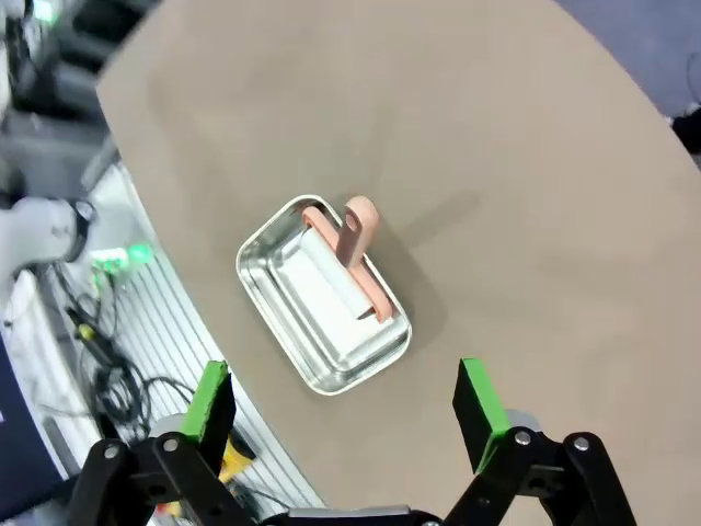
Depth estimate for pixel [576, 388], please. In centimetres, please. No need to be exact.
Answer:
roughly 36 centimetres
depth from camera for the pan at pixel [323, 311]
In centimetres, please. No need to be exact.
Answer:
roughly 44 centimetres
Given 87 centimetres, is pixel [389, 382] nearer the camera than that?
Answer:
yes
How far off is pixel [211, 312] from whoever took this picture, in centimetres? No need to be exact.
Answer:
roughly 49 centimetres
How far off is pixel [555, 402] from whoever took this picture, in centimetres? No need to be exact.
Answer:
roughly 37 centimetres
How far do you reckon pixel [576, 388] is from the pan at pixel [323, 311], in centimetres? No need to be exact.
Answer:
roughly 29 centimetres
